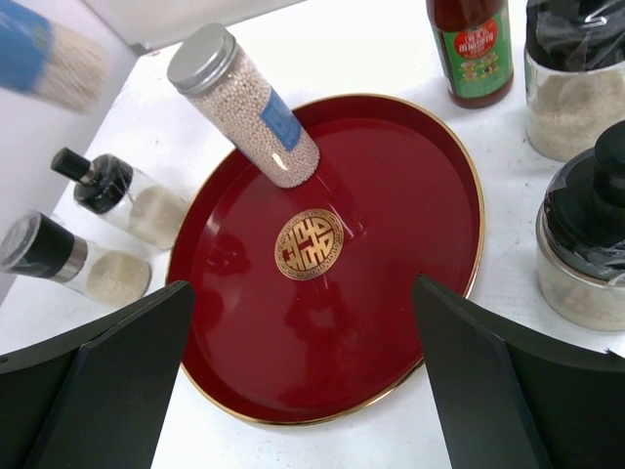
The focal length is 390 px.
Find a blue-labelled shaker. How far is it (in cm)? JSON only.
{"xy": [34, 53], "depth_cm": 26.6}
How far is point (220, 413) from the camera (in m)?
0.319
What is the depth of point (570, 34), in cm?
19.6
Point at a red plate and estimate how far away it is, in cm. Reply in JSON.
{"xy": [391, 244], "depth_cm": 30.7}
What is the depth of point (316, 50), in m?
0.476
